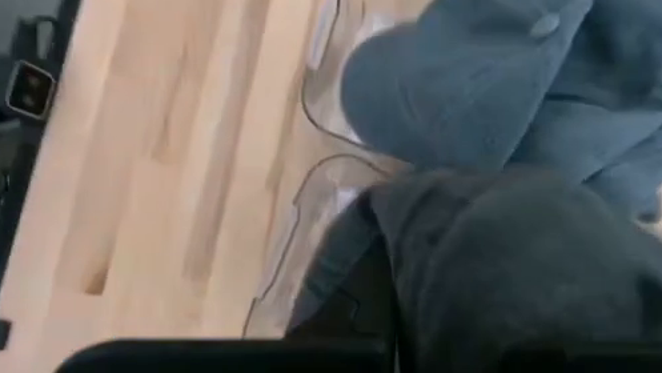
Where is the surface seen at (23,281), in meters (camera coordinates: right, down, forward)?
(-0.287, 0.089, 0.413)

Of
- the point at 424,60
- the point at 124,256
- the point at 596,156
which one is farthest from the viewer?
the point at 124,256

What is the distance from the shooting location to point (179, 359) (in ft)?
0.12

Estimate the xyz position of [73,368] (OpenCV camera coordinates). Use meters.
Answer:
(-0.021, 0.015, 0.036)

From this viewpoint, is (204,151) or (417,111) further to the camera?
(204,151)

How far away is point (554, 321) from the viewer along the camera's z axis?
0.200ft

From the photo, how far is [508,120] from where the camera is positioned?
24.4 cm

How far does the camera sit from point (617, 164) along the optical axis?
24.9cm

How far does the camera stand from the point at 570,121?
25.6 cm

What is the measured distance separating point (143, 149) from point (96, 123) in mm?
54

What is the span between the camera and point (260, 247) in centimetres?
41.2

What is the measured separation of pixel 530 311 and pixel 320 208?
353mm

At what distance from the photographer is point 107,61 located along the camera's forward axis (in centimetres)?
43.3

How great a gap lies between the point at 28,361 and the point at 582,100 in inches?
19.99

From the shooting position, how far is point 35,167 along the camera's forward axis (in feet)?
1.39

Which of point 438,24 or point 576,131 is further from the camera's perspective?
point 438,24

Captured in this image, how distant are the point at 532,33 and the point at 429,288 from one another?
21.0 centimetres

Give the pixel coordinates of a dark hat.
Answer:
(550, 284)
